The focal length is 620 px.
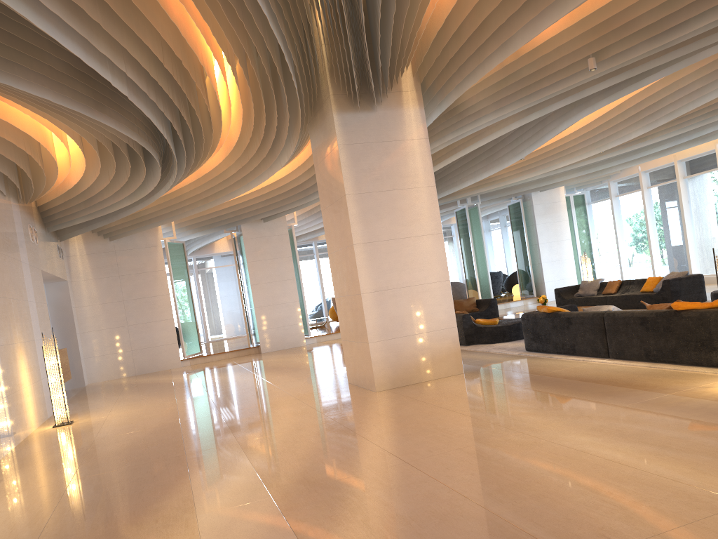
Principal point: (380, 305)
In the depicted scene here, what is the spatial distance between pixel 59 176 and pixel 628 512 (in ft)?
36.4

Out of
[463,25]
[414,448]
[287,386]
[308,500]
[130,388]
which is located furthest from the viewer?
[130,388]

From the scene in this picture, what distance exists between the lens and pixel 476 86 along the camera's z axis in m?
8.93

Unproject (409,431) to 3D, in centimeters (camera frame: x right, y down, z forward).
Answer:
(26, 112, 552)

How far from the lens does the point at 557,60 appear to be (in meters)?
7.87

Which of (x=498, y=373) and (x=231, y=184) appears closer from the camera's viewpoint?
(x=498, y=373)

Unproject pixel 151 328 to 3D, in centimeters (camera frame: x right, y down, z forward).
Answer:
(-597, 61, 1622)

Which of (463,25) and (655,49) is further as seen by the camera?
(655,49)

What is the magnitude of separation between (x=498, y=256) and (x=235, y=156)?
18458 millimetres

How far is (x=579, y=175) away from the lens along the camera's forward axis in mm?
17352

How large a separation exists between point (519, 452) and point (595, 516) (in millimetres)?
1275

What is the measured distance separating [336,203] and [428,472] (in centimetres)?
474

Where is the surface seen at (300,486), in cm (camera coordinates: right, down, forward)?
(-57, 128, 440)

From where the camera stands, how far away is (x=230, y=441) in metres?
6.24

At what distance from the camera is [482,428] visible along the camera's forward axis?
5.22 meters

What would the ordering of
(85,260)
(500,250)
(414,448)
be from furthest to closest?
(500,250)
(85,260)
(414,448)

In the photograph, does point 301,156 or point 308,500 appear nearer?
point 308,500

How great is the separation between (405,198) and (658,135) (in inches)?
321

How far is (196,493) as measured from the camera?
4625 millimetres

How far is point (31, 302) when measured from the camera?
10.4 meters

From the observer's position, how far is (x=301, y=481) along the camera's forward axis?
4.50m

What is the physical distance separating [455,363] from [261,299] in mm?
9726

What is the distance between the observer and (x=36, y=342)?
10.2m
